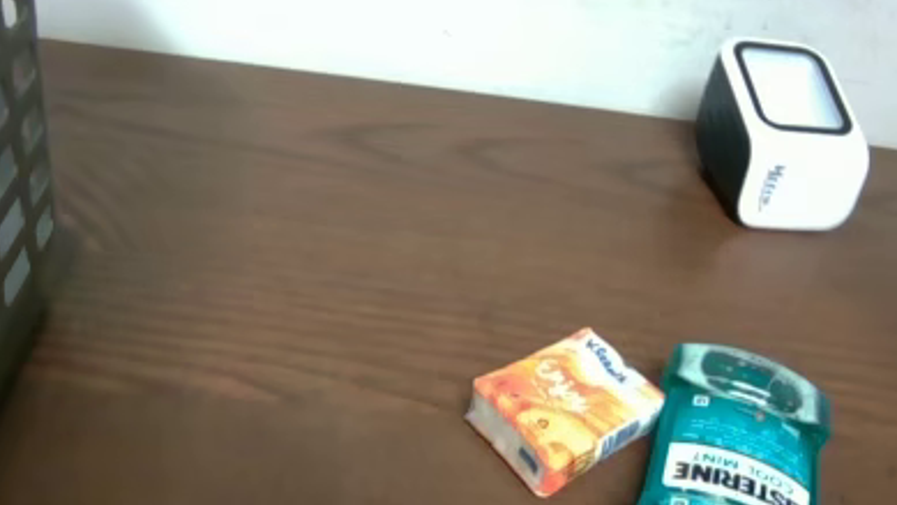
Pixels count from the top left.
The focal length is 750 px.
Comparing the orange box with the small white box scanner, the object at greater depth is the small white box scanner.
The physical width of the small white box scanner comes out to 0.112 meters.
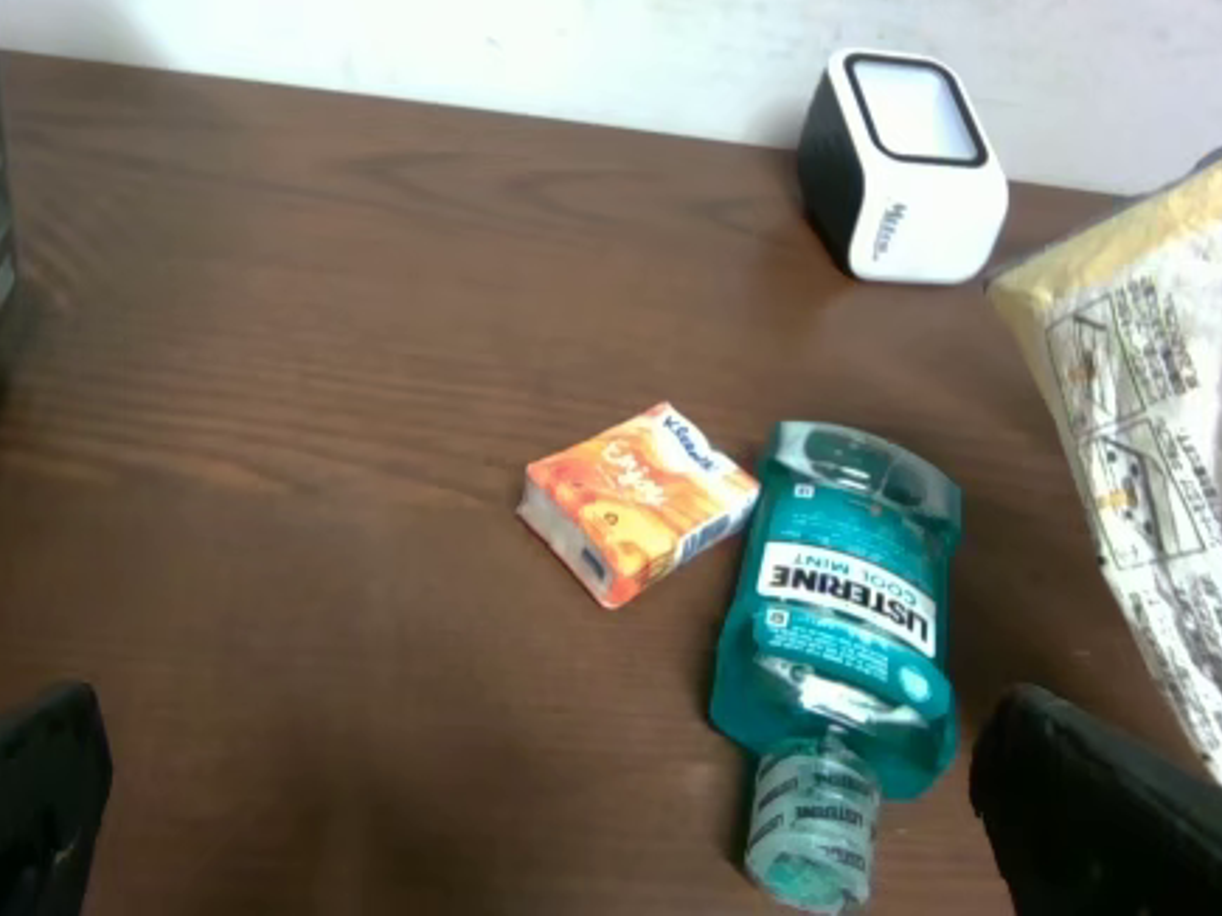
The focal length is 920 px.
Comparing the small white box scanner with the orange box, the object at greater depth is the small white box scanner.
